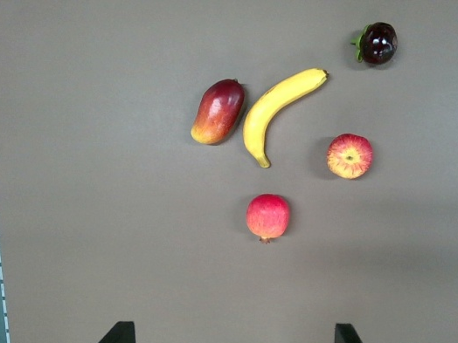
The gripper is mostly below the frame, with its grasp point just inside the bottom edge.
how much distance between gripper fingers and the small red apple at pixel (350,152) 43.9 cm.
